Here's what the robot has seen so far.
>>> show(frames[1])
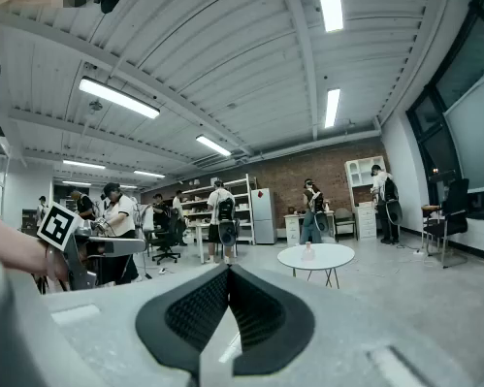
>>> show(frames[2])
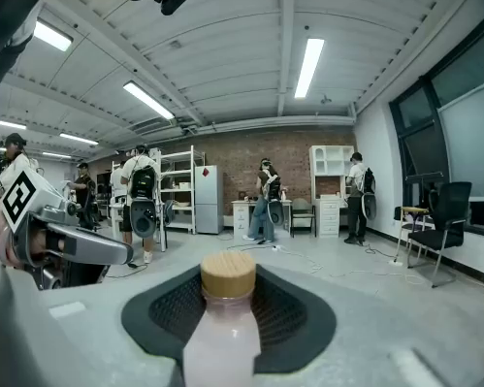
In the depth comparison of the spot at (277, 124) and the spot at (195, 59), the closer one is the spot at (195, 59).
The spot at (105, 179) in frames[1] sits 471 cm from the camera.
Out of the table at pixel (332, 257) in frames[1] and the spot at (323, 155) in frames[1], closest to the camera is the table at pixel (332, 257) in frames[1].
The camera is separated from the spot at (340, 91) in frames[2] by 232 cm.
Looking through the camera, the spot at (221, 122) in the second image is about 379 cm away.
